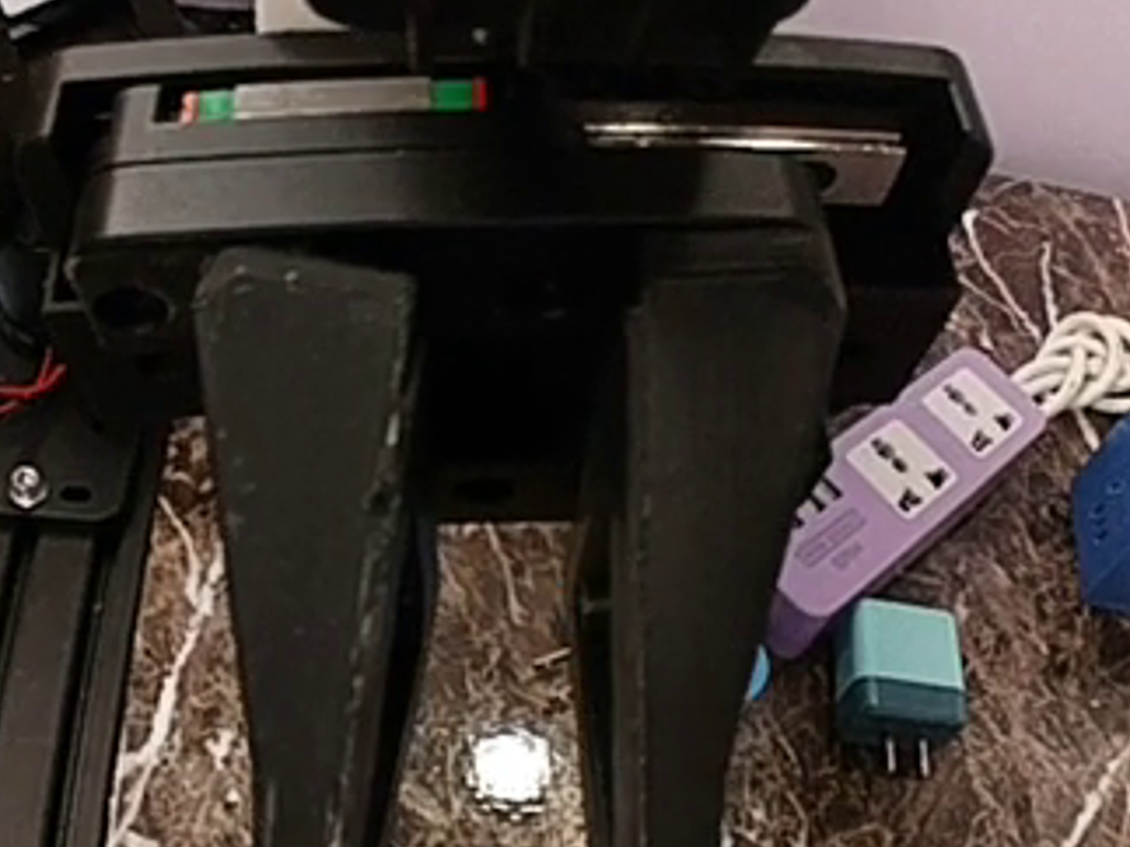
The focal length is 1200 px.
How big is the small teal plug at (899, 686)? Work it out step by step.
Actual span ≈ 6.0 cm
Endpoints: (899, 603), (899, 775)
Apparent span = 775 − 603 = 172 px
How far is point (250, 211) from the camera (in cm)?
10.0
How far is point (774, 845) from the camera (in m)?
0.371
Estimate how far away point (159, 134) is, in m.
0.104
